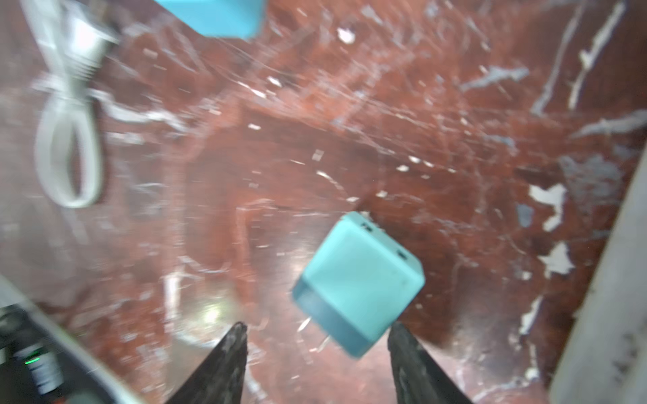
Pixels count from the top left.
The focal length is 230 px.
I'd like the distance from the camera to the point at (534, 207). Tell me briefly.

About 9.1 centimeters.

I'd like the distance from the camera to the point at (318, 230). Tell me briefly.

About 12.6 centimeters.

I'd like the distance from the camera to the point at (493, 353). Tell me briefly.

About 10.1 centimeters.

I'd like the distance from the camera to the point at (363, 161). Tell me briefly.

About 11.3 centimeters.

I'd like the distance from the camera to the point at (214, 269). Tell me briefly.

About 15.6 centimeters.

